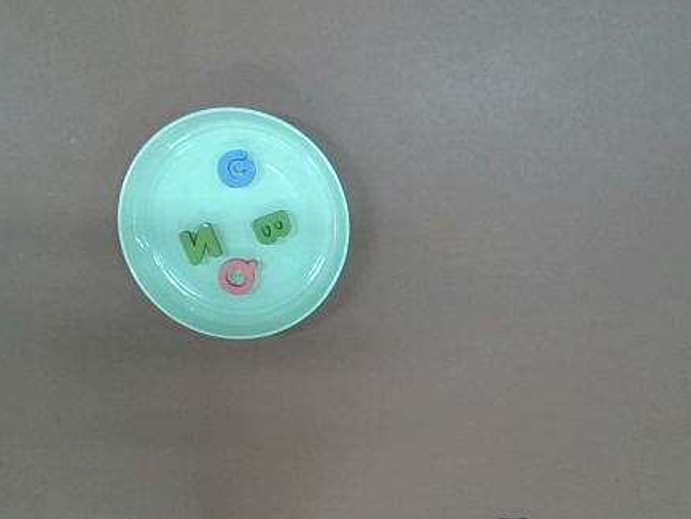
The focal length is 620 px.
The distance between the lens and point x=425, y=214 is 55.2 cm.
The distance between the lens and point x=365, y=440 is 59.2 cm.
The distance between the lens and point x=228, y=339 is 57.6 cm.
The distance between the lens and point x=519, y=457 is 58.9 cm.
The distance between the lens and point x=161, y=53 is 53.7 cm.
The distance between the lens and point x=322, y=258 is 55.1 cm.
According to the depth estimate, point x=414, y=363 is 57.6 cm from the camera.
